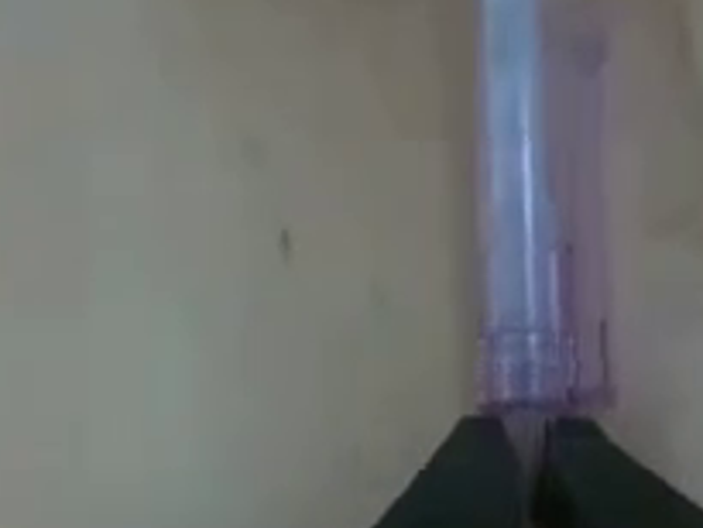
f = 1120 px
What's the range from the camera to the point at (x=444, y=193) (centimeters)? 10.2 cm
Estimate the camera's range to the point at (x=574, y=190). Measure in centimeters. 10.0 cm
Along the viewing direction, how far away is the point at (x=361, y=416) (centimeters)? 9.8 cm
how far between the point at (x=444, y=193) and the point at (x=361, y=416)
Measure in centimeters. 2.2 cm
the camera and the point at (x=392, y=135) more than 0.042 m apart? Yes
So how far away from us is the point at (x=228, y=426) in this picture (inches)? 3.9 in
